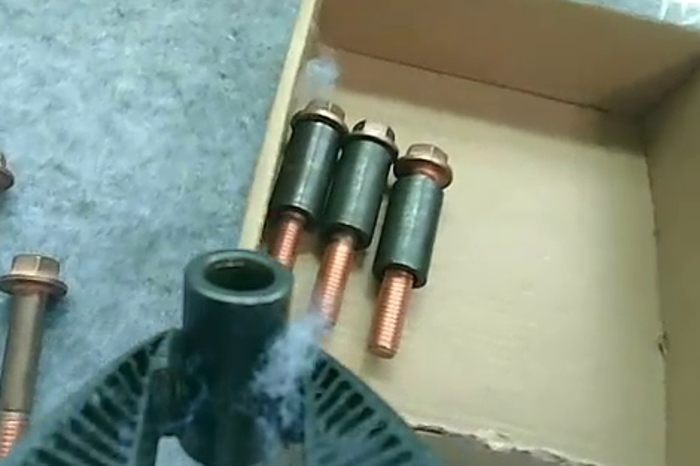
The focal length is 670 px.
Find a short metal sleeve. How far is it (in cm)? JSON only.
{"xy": [410, 225], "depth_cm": 22.0}
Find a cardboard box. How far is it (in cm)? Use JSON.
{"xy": [559, 365], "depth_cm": 22.1}
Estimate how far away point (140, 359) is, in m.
0.113
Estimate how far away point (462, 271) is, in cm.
23.3
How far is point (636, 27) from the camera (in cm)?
23.4
